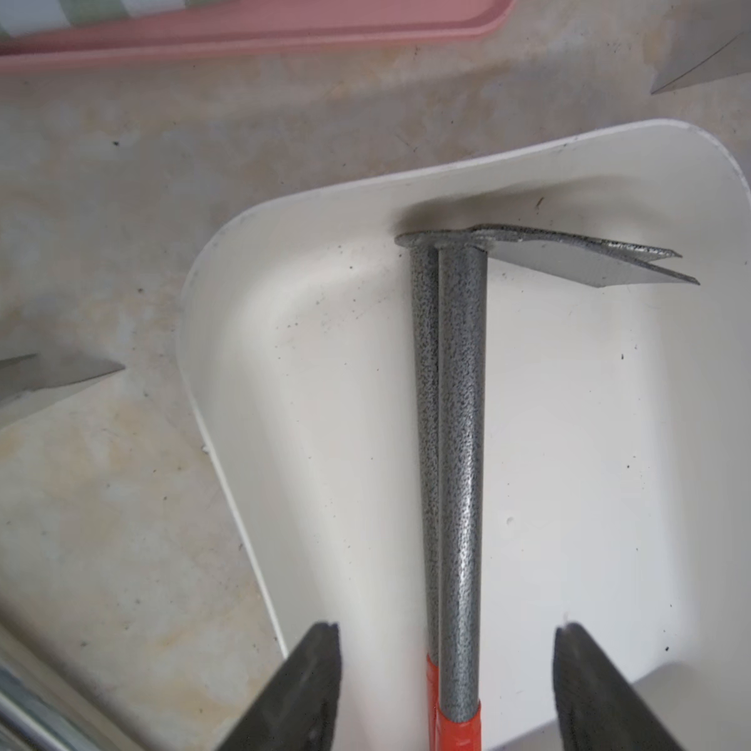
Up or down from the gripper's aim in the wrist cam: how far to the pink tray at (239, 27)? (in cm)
14.1 cm up
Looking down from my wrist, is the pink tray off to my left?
yes
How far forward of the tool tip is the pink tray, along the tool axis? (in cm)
roughly 18.6 cm
